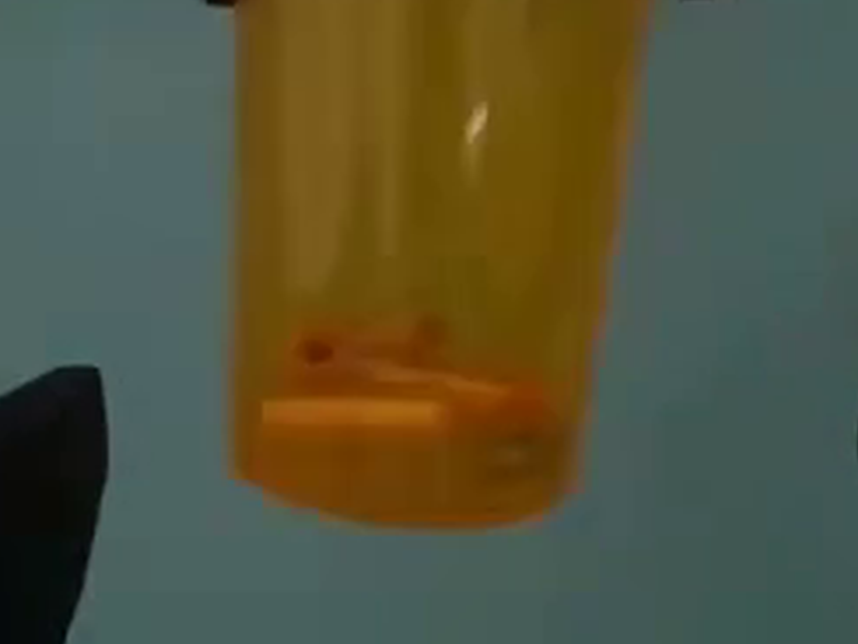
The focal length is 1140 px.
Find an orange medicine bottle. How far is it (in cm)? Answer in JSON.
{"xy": [439, 159], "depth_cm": 10.0}
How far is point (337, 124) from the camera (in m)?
0.10
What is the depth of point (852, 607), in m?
0.27
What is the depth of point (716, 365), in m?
0.33
